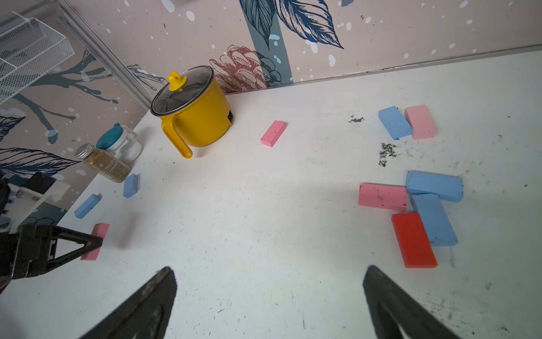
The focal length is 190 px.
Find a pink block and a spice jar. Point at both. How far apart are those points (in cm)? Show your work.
Pink block: pixel (416, 114), depth ≈ 32.8 cm
Spice jar: pixel (110, 166), depth ≈ 51.8 cm
Gap across the image ≈ 69.4 cm
Depth gap = 51.8 - 32.8 = 19.0 cm
Total distance = √(gap across the image² + depth gap²) = √(69.4² + 19.0²) = 72.0 cm
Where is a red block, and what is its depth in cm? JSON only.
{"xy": [416, 251], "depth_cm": 23.0}
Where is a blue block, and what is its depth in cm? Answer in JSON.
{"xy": [422, 182], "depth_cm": 26.8}
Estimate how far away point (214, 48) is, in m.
0.56
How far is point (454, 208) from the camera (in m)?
0.25
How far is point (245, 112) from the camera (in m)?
0.53
